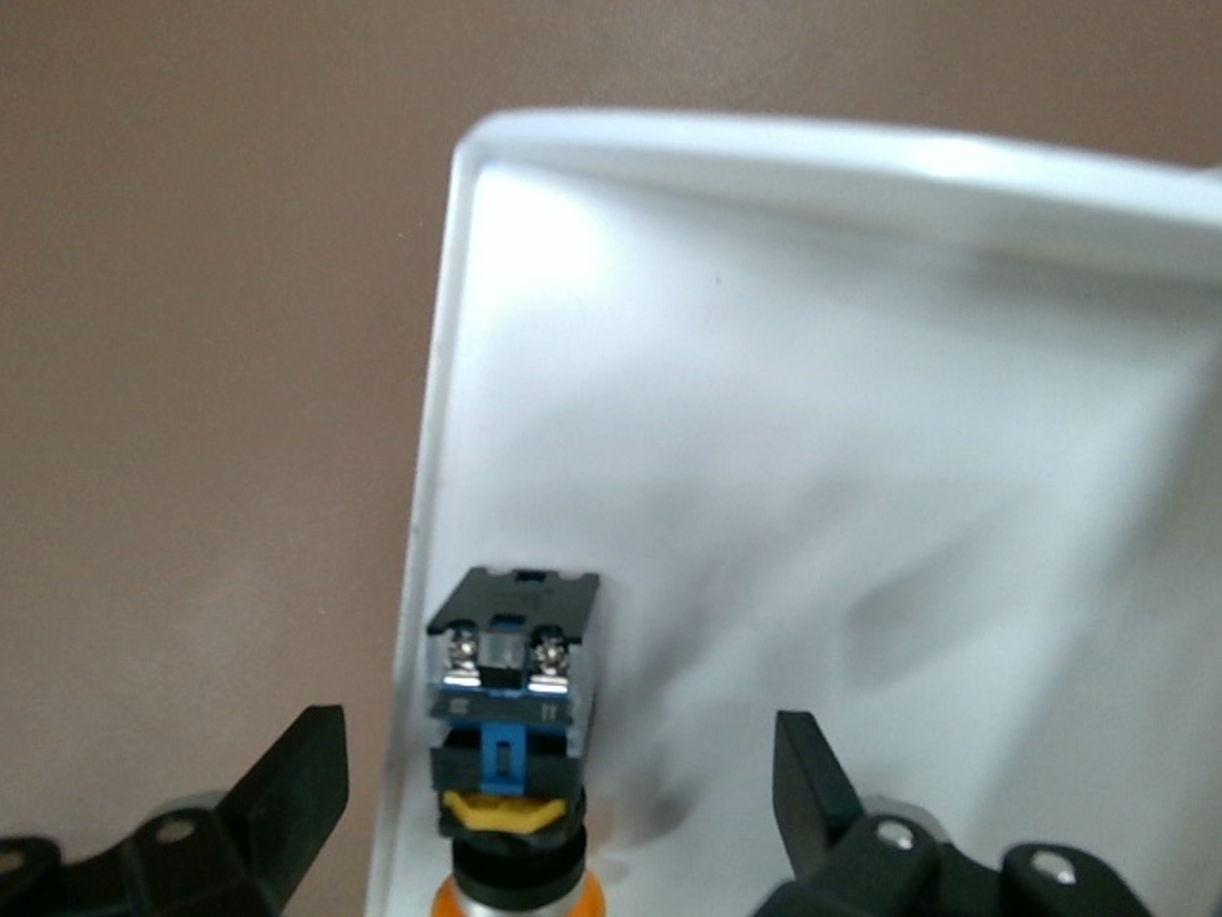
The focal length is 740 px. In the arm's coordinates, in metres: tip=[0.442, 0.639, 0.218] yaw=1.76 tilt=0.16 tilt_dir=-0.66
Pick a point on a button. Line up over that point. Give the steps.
Button: at (512, 725)
Going straight down, the gripper lands at: (571, 715)
Offset right in the picture ≈ -0.014 m
Offset up in the picture ≈ -0.002 m
Picture right, in the arm's axes = (cos(yaw), sin(yaw)) = (cos(1.76), sin(1.76)) = (-0.188, 0.982)
Picture up, in the arm's axes = (-sin(yaw), cos(yaw)) = (-0.982, -0.188)
Move = offset right × picture right + offset up × picture up = -0.014 × (-0.188, 0.982) + (-0.002) × (-0.982, -0.188) = (0.005, -0.013) m
Goal = tip + move = (0.442, 0.639) + (0.005, -0.013) = (0.447, 0.626) m
Length of the move = √(0.005² + (-0.013)²) = 0.014 m
Already lined up (within 0.02 m)? 0.014 < 0.02, so yes
